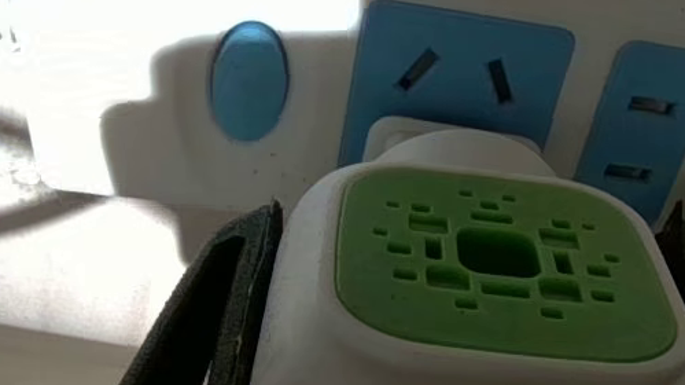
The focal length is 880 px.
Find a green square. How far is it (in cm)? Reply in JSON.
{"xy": [492, 263], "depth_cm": 9.2}
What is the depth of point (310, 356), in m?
0.079
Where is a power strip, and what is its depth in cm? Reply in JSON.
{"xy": [260, 11], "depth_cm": 14.3}
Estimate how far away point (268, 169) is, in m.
0.151
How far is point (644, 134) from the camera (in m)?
0.150
